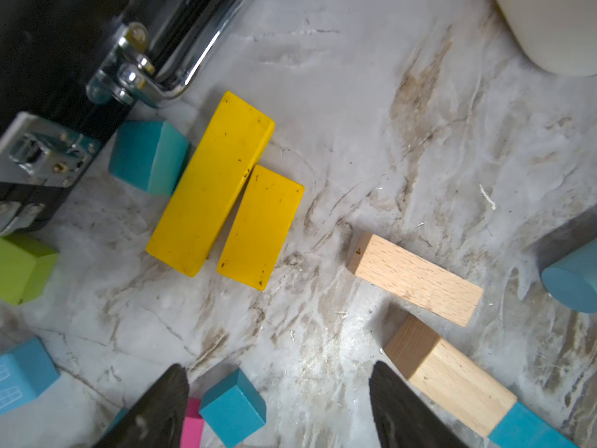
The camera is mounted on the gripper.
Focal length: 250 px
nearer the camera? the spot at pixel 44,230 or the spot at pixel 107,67 spot at pixel 107,67
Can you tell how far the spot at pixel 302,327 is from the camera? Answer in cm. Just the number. 15.6
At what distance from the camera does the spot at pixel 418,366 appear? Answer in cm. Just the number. 13.7
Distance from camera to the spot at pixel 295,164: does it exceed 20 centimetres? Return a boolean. false
